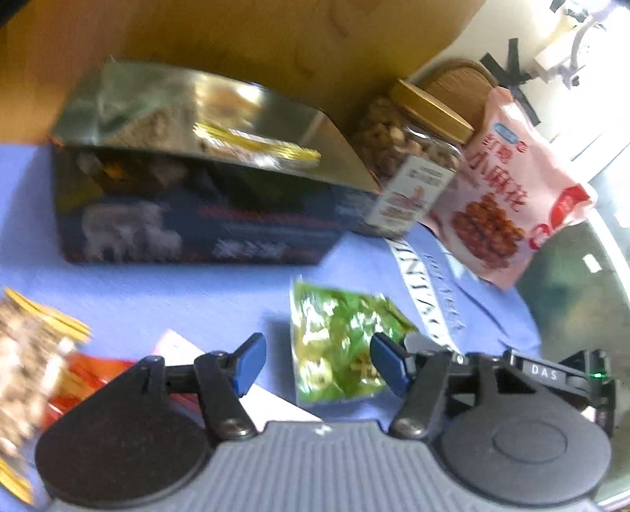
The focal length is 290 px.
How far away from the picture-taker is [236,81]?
0.198m

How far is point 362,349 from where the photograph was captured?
0.526ft

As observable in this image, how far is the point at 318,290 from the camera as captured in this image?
0.166 metres

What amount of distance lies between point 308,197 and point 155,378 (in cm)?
12.8

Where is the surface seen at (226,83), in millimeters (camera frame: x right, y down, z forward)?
(-77, -151, 192)

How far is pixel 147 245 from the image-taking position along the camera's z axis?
146 millimetres

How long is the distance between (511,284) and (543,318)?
17.3 cm

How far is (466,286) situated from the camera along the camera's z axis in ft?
1.145

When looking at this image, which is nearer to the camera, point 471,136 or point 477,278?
point 471,136

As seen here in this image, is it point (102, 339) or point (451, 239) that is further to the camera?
point (451, 239)

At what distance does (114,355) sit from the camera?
11.9 centimetres

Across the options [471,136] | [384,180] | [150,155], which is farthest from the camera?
[471,136]

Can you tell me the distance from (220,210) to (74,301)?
101 mm

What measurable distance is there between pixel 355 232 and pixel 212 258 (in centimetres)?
16.6

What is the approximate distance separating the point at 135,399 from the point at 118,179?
9.6 centimetres

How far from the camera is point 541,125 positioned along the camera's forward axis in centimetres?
38.2

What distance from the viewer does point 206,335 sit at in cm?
15.8

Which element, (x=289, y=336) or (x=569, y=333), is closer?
(x=289, y=336)

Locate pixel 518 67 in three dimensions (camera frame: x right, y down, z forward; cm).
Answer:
(27.0, -28.0, 26.3)

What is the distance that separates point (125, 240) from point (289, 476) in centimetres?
14.6

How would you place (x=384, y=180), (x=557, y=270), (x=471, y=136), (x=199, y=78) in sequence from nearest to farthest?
(x=199, y=78), (x=384, y=180), (x=471, y=136), (x=557, y=270)

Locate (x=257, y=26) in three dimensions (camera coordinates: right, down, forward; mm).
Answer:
(-53, -199, 173)

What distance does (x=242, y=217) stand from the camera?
162mm
